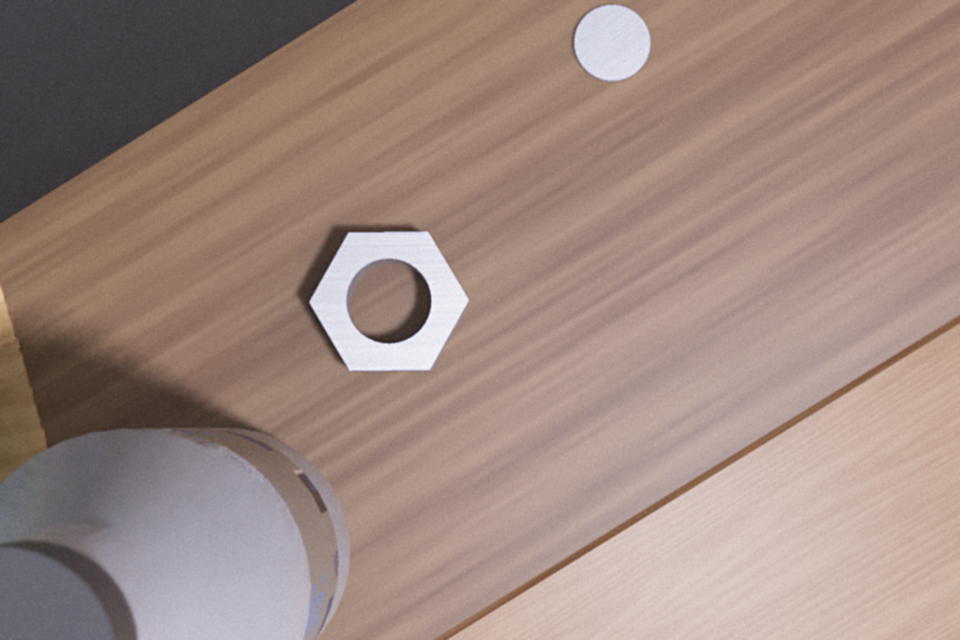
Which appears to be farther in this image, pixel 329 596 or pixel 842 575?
pixel 842 575

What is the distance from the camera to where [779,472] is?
1096 mm

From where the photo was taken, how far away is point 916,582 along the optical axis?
1.093 metres

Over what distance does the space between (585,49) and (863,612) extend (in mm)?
658

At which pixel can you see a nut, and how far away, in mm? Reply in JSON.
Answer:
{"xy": [362, 261], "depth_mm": 481}

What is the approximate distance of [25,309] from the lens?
49.8cm

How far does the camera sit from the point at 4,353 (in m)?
0.495

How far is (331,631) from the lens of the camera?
494mm

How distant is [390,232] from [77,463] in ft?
0.549

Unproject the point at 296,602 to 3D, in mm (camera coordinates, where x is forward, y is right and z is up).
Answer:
(356, -32, -49)

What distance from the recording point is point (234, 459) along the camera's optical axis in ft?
1.216

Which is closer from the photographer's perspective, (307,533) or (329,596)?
(307,533)

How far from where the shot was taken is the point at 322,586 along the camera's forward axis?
0.410m

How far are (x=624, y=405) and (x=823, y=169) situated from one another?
7.5 cm

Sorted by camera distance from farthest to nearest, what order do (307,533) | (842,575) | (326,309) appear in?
(842,575)
(326,309)
(307,533)

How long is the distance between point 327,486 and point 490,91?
10.3 centimetres

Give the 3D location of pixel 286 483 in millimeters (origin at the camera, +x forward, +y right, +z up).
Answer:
(406, -38, -32)

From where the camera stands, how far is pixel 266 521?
353mm
